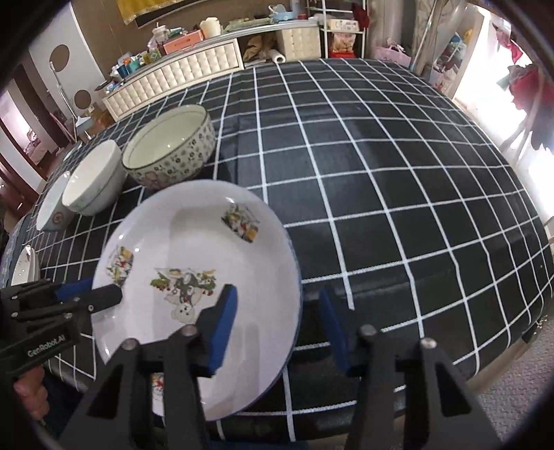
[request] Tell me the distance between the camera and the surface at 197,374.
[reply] ~6.5 cm
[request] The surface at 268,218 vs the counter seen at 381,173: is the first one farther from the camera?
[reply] No
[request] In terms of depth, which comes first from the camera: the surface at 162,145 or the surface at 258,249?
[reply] The surface at 258,249
